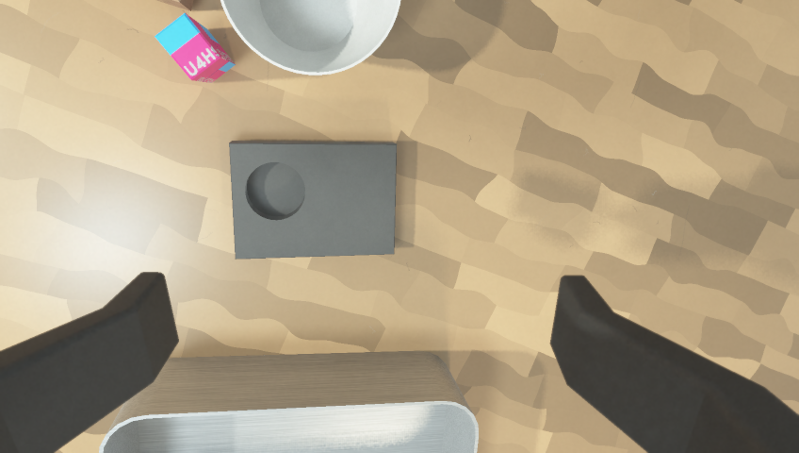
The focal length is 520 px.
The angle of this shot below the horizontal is 72 degrees.
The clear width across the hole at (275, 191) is 1.2 inches.
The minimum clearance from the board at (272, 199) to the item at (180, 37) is 1.2 inches.
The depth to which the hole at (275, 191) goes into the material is 0.4 inches.
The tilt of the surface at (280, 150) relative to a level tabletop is 0 degrees.
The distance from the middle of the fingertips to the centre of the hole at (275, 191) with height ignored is 1.2 inches.
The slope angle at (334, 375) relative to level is 90 degrees.
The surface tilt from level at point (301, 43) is 1 degree.
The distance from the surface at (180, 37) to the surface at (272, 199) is 3.8 inches.
